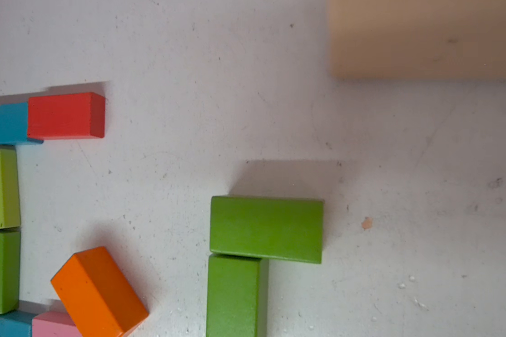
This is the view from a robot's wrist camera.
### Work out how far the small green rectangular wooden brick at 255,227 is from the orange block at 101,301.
around 112mm

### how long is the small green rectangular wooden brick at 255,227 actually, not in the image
around 60mm

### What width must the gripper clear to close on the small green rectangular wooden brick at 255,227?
around 29mm

